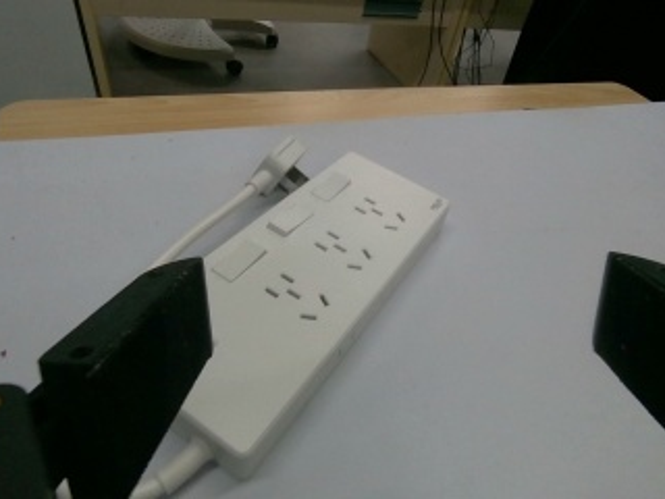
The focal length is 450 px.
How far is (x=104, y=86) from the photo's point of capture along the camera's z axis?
135.6cm

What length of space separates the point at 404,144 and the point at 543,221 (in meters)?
0.136

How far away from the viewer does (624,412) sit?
24.0 cm

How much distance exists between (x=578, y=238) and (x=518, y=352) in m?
0.140

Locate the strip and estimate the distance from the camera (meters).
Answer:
[331, 273], 0.248 meters

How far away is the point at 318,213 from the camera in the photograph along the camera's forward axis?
0.281 metres

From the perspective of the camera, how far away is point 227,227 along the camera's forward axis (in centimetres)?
29.7

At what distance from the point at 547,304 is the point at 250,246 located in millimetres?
195

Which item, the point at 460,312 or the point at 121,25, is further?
the point at 121,25

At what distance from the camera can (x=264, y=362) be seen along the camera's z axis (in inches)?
8.03

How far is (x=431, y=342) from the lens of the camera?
25.6 cm

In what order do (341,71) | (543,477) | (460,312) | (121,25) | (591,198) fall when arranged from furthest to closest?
(341,71) → (121,25) → (591,198) → (460,312) → (543,477)

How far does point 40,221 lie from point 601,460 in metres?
0.337

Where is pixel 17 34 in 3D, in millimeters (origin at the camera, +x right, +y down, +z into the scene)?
(-794, -544, 1176)

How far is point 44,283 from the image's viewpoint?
0.246 metres

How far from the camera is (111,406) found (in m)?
0.067

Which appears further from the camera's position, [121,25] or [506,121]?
[121,25]

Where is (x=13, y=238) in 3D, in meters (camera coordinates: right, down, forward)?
(-0.181, -0.006, 0.264)
